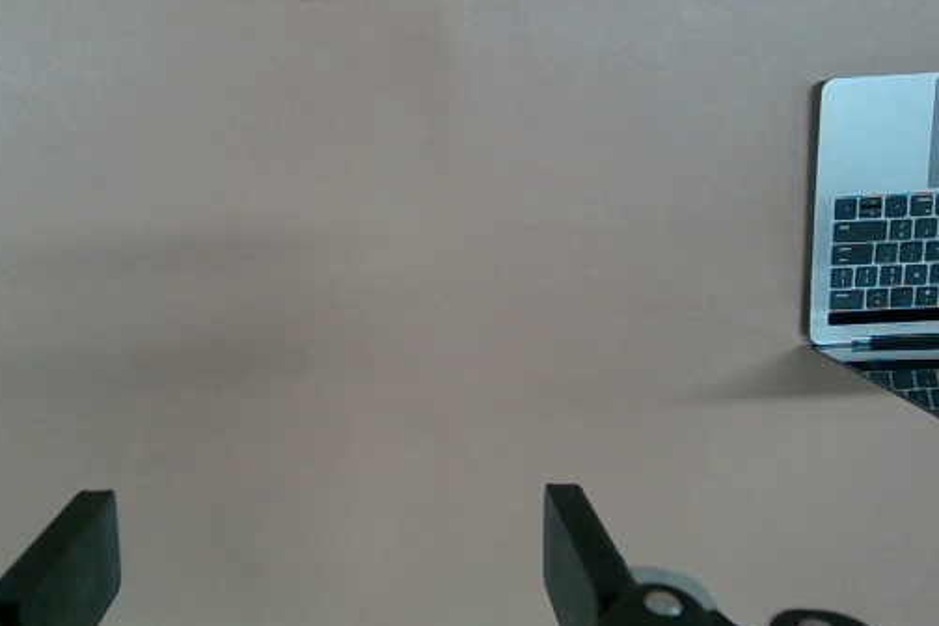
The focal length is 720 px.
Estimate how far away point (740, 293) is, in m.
0.57
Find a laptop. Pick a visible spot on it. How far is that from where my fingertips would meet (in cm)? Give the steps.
Where the fingertips would meet: pixel (334, 500), depth ~ 16.4 cm
Laptop: pixel (889, 265), depth ~ 55.9 cm
Ahead = object depth - fingertip depth = 55.9 - 16.4 = 39.5 cm
Right of the fingertips ~ 40.8 cm
Down from the fingertips ~ -3.3 cm
Straight-line distance = sqrt(ahead**2 + right**2 + down**2) = sqrt(39.5**2 + 40.8**2 + (-3.3)**2) = 56.9 cm
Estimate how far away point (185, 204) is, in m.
0.59
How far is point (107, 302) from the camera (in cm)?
60.7
